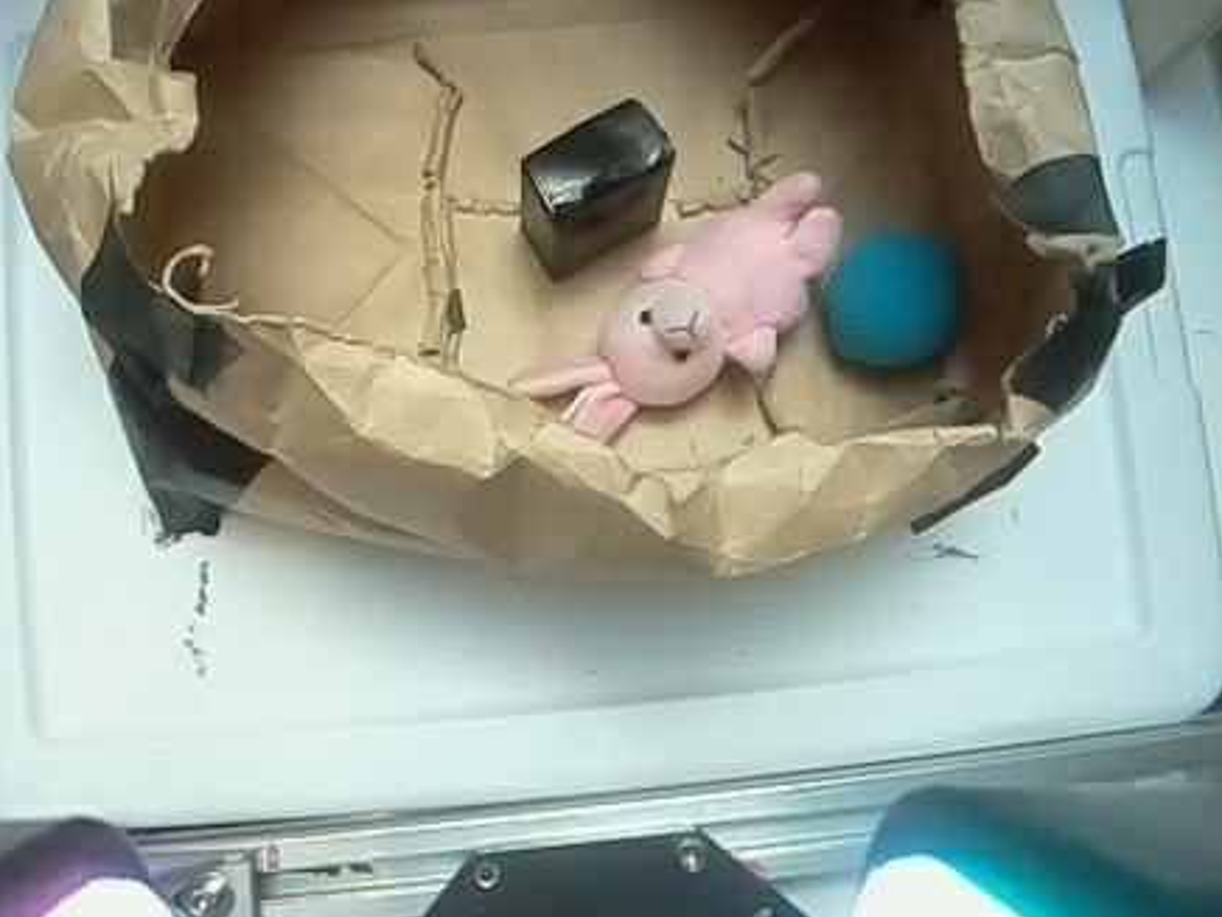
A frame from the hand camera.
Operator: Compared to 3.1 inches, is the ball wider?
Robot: No
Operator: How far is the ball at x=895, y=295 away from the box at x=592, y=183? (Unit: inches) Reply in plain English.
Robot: Best guess: 3.7 inches.
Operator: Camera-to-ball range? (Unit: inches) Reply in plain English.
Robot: That's 10.4 inches.
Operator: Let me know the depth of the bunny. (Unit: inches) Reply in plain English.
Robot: Roughly 10.4 inches from the viewpoint.
